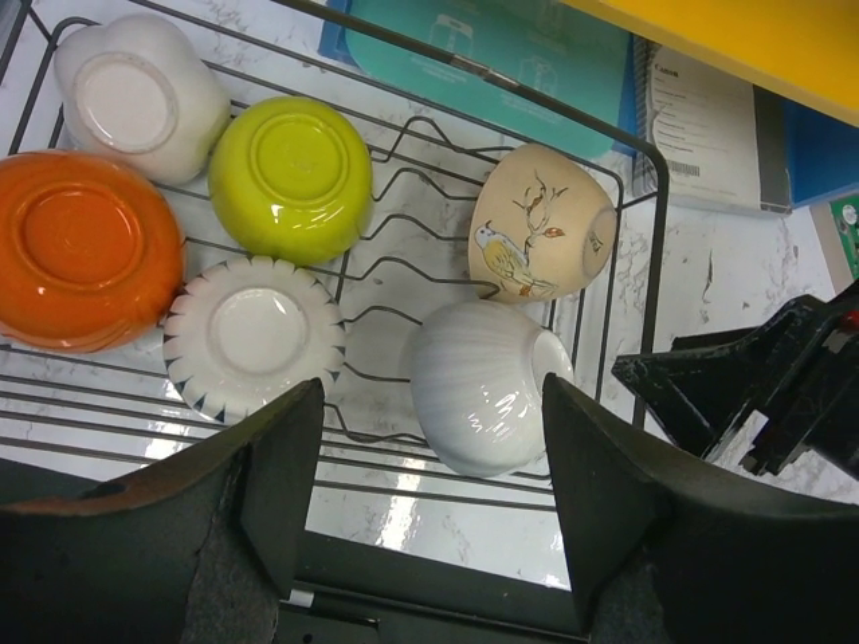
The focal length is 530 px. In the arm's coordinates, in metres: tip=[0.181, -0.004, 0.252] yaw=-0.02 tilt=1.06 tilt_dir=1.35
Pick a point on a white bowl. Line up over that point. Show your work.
White bowl: pixel (481, 356)
Where the gripper would land: (322, 397)
Gap right in the image ≈ 0.076 m
Gap up in the image ≈ 0.023 m
Image right, in the arm's axes = (cos(yaw), sin(yaw)) = (cos(-0.02), sin(-0.02)) = (1.000, -0.020)
Image up, in the arm's axes = (-sin(yaw), cos(yaw)) = (0.020, 1.000)
Move = gap right × image right + gap up × image up = 0.076 × (1.000, -0.020) + 0.023 × (0.020, 1.000) = (0.076, 0.021) m
Goal = tip + move = (0.181, -0.004) + (0.076, 0.021) = (0.257, 0.017) m
Length of the move = √(0.076² + 0.021²) = 0.079 m
Lined up before moving (within 0.02 m)? 0.079 ≥ 0.02, so no
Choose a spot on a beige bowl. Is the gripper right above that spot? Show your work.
Beige bowl: pixel (544, 222)
Where the gripper would land: (322, 397)
Gap right in the image ≈ 0.115 m
Gap up in the image ≈ 0.104 m
Image right, in the arm's axes = (cos(yaw), sin(yaw)) = (cos(-0.02), sin(-0.02)) = (1.000, -0.020)
Image up, in the arm's axes = (-sin(yaw), cos(yaw)) = (0.020, 1.000)
Move = gap right × image right + gap up × image up = 0.115 × (1.000, -0.020) + 0.104 × (0.020, 1.000) = (0.117, 0.102) m
Goal = tip + move = (0.181, -0.004) + (0.117, 0.102) = (0.298, 0.098) m
Length of the move = √(0.117² + 0.102²) = 0.155 m
Lined up (within 0.02 m)? 0.155 ≥ 0.02, so no
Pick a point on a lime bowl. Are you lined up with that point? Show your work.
Lime bowl: pixel (290, 173)
Where the gripper would land: (322, 397)
Gap right in the image ≈ -0.033 m
Gap up in the image ≈ 0.134 m
Image right, in the arm's axes = (cos(yaw), sin(yaw)) = (cos(-0.02), sin(-0.02)) = (1.000, -0.020)
Image up, in the arm's axes = (-sin(yaw), cos(yaw)) = (0.020, 1.000)
Move = gap right × image right + gap up × image up = -0.033 × (1.000, -0.020) + 0.134 × (0.020, 1.000) = (-0.030, 0.135) m
Goal = tip + move = (0.181, -0.004) + (-0.030, 0.135) = (0.151, 0.131) m
Length of the move = √((-0.030)² + 0.135²) = 0.138 m
Lined up (within 0.02 m)? 0.138 ≥ 0.02, so no
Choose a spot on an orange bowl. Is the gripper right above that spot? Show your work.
Orange bowl: pixel (90, 238)
Where the gripper would land: (322, 397)
Gap right in the image ≈ -0.130 m
Gap up in the image ≈ 0.079 m
Image right, in the arm's axes = (cos(yaw), sin(yaw)) = (cos(-0.02), sin(-0.02)) = (1.000, -0.020)
Image up, in the arm's axes = (-sin(yaw), cos(yaw)) = (0.020, 1.000)
Move = gap right × image right + gap up × image up = -0.130 × (1.000, -0.020) + 0.079 × (0.020, 1.000) = (-0.128, 0.082) m
Goal = tip + move = (0.181, -0.004) + (-0.128, 0.082) = (0.053, 0.078) m
Length of the move = √((-0.128)² + 0.082²) = 0.152 m
Lined up (within 0.02 m)? 0.152 ≥ 0.02, so no
